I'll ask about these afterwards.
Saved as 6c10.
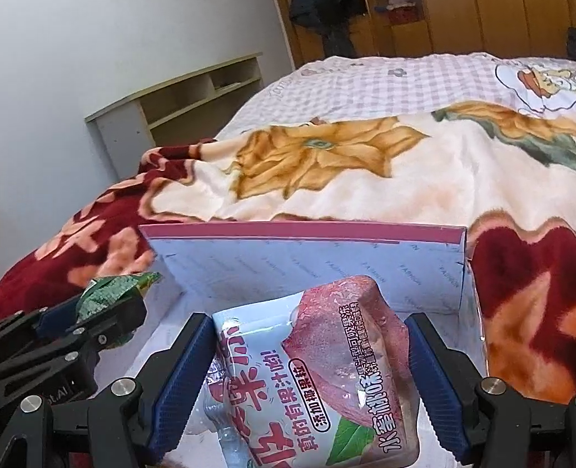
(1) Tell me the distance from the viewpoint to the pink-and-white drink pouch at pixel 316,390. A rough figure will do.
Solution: Approx. 10 cm.
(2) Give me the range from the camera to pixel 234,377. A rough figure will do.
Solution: Approx. 10 cm.
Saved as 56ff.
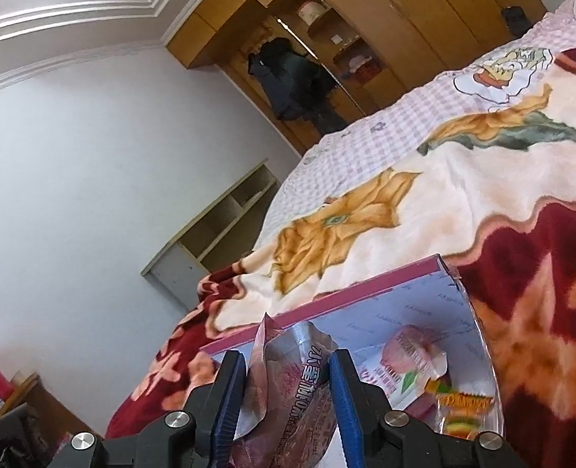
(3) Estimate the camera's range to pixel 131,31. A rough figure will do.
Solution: Approx. 226 cm.
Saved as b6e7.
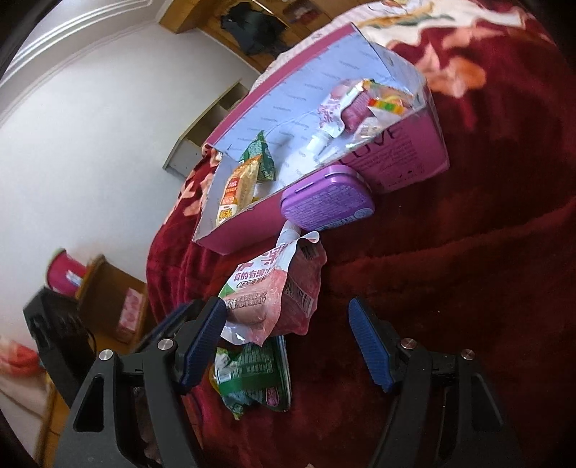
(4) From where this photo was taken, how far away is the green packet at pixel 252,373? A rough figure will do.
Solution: Approx. 11 cm.
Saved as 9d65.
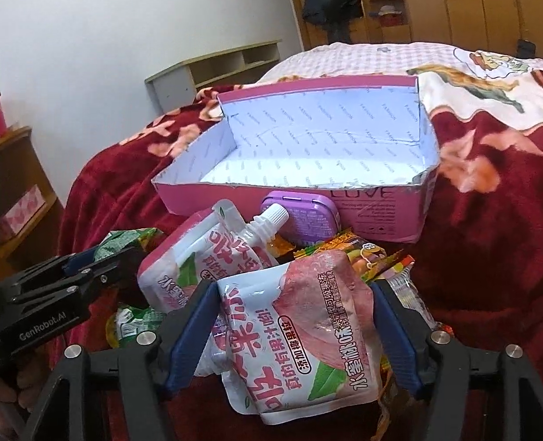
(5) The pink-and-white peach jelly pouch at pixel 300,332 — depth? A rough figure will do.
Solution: Approx. 10 cm.
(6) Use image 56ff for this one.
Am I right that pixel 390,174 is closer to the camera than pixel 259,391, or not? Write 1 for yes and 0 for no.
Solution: 0
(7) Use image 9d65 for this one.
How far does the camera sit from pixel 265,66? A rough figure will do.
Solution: Approx. 200 cm.
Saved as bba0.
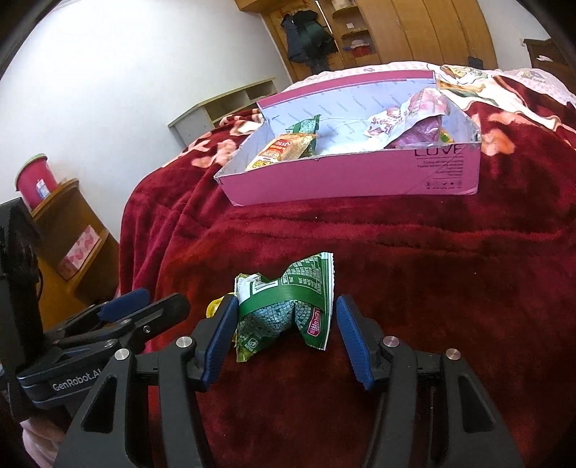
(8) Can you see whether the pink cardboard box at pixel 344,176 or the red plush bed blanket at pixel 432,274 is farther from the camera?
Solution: The pink cardboard box.
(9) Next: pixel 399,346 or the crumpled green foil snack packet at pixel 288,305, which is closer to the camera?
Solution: Pixel 399,346.
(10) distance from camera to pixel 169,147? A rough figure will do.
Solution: Approx. 138 cm.
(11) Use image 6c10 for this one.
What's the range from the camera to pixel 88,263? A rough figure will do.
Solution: Approx. 42 cm.
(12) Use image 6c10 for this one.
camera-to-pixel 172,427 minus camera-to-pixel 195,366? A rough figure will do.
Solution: Approx. -2 cm.
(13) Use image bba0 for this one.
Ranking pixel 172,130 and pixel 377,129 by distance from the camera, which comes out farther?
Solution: Pixel 172,130.
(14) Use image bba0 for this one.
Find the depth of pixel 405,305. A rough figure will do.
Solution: Approx. 11 cm.
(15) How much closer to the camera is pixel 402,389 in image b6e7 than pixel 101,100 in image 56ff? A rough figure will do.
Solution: 193 cm.
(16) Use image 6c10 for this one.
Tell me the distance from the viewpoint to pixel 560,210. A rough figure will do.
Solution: Approx. 27 cm.
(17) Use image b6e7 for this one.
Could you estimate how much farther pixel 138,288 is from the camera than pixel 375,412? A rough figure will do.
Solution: Approx. 101 cm.
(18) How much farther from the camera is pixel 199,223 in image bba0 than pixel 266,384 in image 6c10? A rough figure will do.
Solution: 16 cm.
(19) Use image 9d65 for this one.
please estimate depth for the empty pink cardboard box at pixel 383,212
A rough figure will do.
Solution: Approx. 18 cm.
